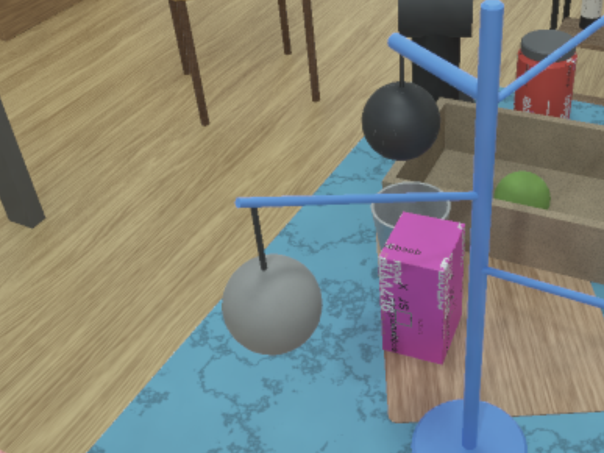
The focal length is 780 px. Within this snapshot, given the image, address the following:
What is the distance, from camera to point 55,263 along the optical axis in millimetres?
2099

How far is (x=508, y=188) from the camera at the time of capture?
87.2 cm

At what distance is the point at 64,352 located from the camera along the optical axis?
72.72 inches

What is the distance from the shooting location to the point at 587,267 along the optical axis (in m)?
0.818

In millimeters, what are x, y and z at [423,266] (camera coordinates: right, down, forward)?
(109, 35, 691)

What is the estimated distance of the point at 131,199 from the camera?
2.289m

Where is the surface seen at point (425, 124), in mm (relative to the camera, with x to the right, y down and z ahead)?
(85, -70, 528)

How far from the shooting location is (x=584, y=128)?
0.928 m

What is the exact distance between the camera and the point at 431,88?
103.3cm

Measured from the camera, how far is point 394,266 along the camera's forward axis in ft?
2.314

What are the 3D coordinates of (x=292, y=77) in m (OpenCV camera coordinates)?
(-0.032, -0.534, 2.776)

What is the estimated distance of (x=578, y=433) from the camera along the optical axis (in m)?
0.687
